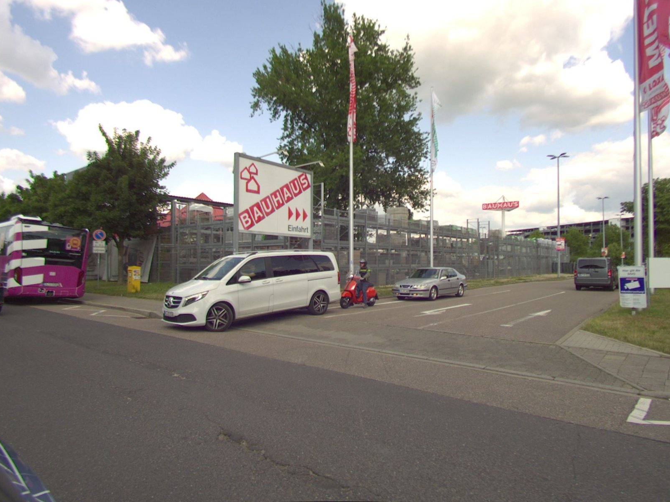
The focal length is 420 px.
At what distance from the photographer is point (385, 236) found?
27.1m

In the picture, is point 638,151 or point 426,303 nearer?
point 638,151

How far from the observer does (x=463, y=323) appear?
10.5 meters

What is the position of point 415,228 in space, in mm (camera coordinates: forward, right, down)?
(30197, 5862, -1614)

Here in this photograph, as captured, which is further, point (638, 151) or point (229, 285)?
point (638, 151)

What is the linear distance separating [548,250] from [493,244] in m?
22.4

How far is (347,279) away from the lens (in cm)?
1485

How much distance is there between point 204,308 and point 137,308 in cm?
678

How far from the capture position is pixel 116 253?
31981 millimetres

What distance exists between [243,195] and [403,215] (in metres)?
14.6

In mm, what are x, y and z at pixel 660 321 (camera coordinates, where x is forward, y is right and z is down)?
(9797, 7697, 1632)

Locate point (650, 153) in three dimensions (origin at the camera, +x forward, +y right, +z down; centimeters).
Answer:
(1818, 1386, -415)

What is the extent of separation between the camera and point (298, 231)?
18.2 m

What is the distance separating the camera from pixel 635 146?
12.0m

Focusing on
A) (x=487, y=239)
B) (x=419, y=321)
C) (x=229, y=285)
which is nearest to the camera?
(x=229, y=285)

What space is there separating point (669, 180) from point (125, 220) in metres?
34.2

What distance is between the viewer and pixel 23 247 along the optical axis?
616 inches

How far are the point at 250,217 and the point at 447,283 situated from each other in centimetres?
887

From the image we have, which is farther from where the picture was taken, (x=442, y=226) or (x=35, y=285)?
(x=442, y=226)

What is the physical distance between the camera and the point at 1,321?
11126 mm

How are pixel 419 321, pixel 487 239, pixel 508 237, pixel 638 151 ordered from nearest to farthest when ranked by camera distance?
pixel 419 321
pixel 638 151
pixel 487 239
pixel 508 237

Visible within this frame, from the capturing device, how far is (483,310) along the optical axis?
1374 cm

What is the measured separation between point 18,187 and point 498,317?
43673mm
